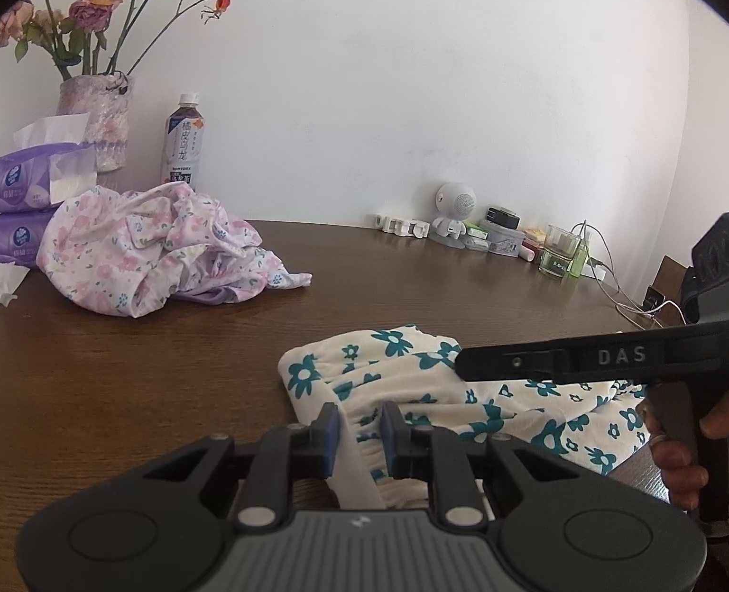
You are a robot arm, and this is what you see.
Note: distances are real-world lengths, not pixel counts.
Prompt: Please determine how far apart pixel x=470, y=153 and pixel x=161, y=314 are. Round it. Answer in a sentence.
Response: Measured in 3D, the distance from pixel x=470, y=153 to pixel x=161, y=314 is 70 cm.

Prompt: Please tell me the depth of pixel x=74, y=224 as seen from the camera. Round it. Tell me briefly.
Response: Pixel x=74, y=224 has a depth from the camera of 28 cm.

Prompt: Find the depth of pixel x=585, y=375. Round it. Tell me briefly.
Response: Measured from the camera, pixel x=585, y=375 is 13 cm away.

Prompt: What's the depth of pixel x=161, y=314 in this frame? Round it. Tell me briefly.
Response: Along the camera's viewing axis, pixel x=161, y=314 is 27 cm out.

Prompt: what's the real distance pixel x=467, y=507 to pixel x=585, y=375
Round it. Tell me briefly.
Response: distance from pixel x=467, y=507 to pixel x=585, y=375 is roughly 11 cm

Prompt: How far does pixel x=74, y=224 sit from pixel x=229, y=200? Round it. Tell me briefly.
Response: The Euclidean distance from pixel x=229, y=200 to pixel x=74, y=224 measures 32 cm.

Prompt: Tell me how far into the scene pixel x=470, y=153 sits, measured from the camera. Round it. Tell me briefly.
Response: Judging by eye, pixel x=470, y=153 is 72 cm from the camera.

